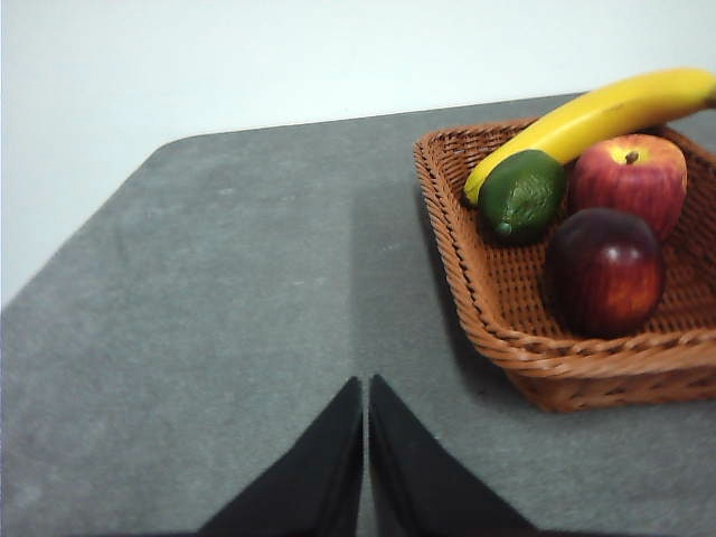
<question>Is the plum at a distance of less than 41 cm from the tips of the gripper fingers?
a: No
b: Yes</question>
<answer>b</answer>
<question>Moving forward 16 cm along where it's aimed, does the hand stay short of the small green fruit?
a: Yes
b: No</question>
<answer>a</answer>
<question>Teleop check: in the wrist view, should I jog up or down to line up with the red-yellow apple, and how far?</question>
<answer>Up: 1.4 cm.</answer>
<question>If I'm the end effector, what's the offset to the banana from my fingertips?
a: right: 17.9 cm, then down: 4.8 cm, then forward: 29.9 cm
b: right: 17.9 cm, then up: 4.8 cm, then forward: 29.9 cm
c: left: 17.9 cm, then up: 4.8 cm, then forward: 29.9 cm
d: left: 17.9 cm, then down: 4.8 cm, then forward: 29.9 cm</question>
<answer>b</answer>
